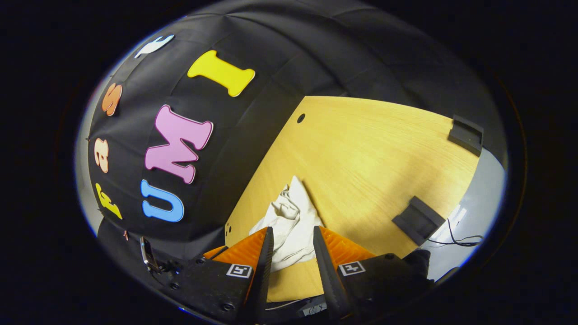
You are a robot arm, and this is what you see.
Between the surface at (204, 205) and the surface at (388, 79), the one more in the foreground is the surface at (388, 79).
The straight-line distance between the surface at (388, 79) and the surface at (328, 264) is 84 centimetres.
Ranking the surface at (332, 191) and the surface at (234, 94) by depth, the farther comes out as the surface at (234, 94).
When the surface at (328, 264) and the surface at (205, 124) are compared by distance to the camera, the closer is the surface at (328, 264).
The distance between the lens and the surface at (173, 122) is 44 centimetres.
